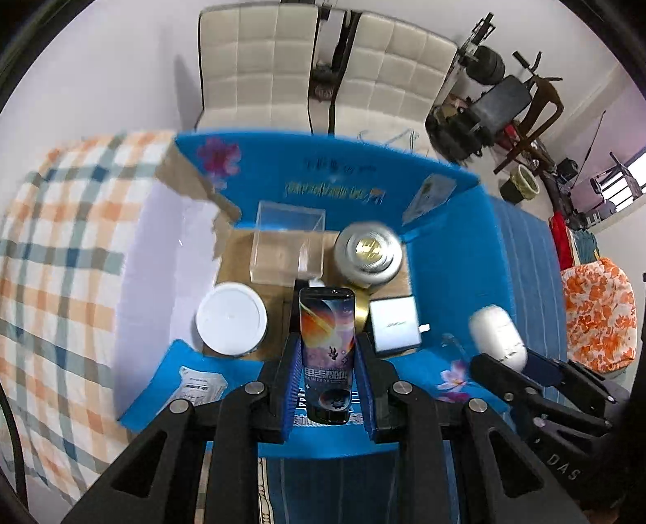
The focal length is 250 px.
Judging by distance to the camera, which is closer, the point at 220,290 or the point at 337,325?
the point at 337,325

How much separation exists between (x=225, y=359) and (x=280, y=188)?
7.09 inches

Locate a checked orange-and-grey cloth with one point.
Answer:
(57,262)

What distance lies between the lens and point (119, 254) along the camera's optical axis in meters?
0.237

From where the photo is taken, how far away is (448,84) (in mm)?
1341

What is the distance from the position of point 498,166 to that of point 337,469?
216.1cm

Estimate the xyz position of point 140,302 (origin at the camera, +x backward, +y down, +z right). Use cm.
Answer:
(-15.9, 3.0, -14.5)

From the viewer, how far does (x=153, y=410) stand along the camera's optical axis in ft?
0.420

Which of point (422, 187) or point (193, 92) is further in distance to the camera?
point (193, 92)

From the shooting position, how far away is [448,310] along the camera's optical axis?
0.808ft

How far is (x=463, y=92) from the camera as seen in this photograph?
153.1cm

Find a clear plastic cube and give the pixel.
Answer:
(288, 247)

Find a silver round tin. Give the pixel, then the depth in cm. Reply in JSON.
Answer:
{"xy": [368, 253], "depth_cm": 23.2}

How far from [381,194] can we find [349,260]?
0.271ft

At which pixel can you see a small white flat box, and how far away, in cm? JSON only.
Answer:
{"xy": [395, 325], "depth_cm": 23.5}

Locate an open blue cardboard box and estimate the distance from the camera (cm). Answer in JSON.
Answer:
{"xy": [446, 274], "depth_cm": 25.6}

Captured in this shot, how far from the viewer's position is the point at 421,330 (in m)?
0.261

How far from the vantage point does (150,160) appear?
11.37 inches

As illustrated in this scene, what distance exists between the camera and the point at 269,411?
0.067m

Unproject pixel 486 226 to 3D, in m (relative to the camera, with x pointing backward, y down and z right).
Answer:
(-0.222, -0.039, 0.172)

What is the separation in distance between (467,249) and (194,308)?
0.960 feet

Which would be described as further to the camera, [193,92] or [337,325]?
[193,92]

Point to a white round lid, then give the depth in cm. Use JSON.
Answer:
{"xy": [231, 317], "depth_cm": 20.6}
